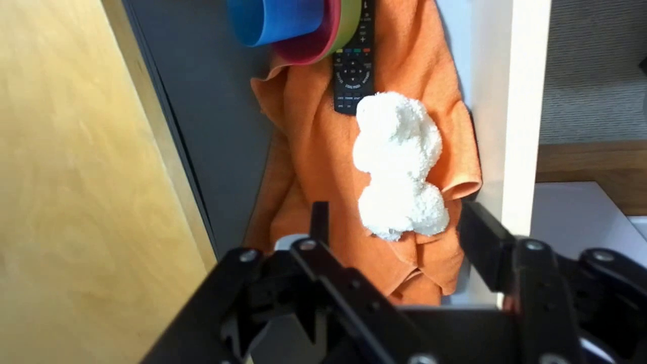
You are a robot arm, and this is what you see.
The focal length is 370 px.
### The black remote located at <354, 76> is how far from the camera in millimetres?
416

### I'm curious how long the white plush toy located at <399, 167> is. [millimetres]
150

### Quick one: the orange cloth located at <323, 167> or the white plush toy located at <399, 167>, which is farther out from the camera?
orange cloth

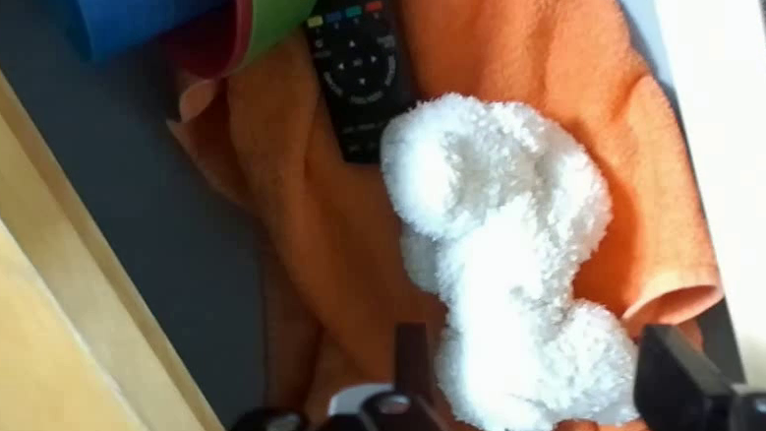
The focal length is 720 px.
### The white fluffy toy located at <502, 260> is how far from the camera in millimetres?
325

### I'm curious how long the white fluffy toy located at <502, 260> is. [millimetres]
154

